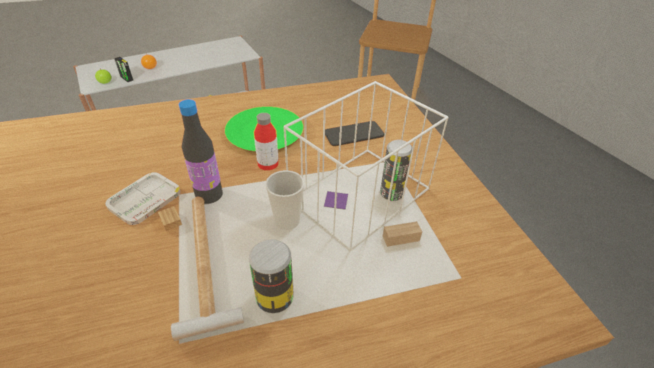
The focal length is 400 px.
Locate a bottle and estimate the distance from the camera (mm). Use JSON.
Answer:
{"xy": [266, 143], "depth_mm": 902}

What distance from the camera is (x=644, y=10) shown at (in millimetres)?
2126

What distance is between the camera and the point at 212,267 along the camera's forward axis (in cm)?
74.8

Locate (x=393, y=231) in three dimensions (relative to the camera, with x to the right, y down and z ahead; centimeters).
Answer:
(13.1, 9.2, 78.6)

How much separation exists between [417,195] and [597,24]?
2212 millimetres

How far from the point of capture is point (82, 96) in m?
1.658

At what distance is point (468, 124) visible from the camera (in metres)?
2.718

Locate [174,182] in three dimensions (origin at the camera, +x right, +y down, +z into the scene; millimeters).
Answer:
(-343, -2, 900)

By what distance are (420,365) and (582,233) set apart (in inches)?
71.05

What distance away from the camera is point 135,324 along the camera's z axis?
2.172 ft

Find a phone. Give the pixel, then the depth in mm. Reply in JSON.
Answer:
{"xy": [349, 133], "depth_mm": 1062}

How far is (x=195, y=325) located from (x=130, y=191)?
39.7 centimetres

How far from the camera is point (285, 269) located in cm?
61.3

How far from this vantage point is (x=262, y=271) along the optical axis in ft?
1.972

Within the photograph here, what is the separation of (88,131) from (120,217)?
370mm

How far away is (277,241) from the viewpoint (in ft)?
2.105

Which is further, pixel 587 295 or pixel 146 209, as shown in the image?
pixel 587 295

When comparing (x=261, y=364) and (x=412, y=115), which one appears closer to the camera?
(x=261, y=364)

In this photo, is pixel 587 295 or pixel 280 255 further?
pixel 587 295

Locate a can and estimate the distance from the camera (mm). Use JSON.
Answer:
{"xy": [398, 171], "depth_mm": 824}
